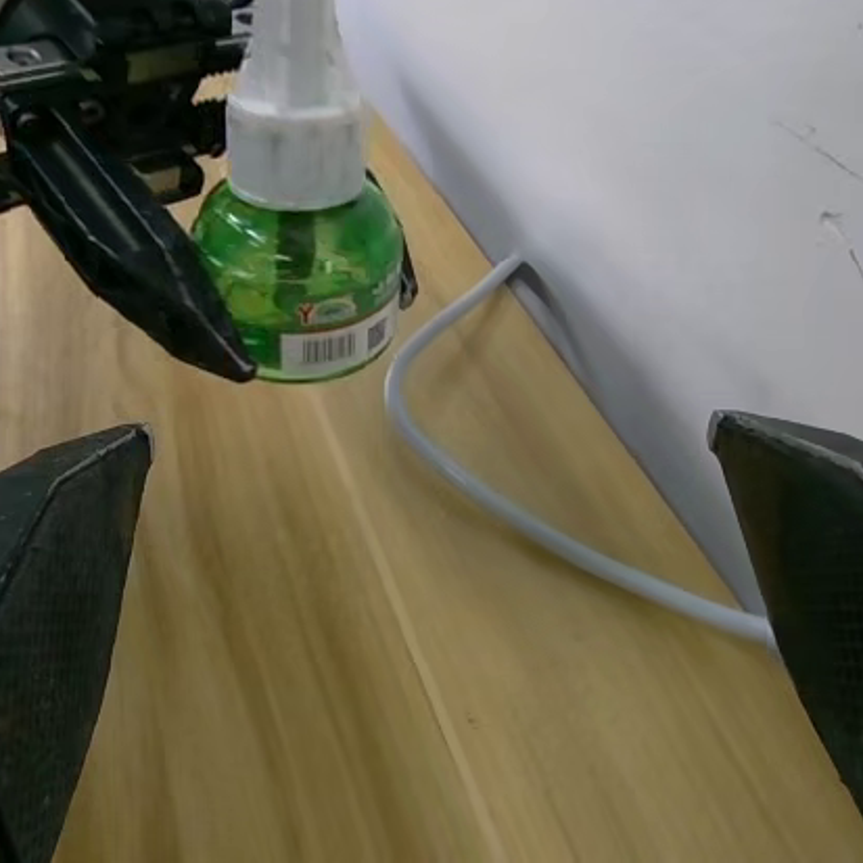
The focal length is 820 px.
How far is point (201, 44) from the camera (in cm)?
19.0
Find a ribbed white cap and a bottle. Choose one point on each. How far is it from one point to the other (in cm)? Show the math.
Ribbed white cap: pixel (293, 109), depth ≈ 14.6 cm
Bottle: pixel (297, 237), depth ≈ 15.6 cm
Offset across the image ≈ 2.1 cm
Depth offset = 15.6 - 14.6 = 1.0 cm
Total distance = √(offset across the image² + depth offset²) = √(2.1² + 1.0²) = 2.3 cm
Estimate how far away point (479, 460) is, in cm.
31.0
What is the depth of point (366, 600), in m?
0.274
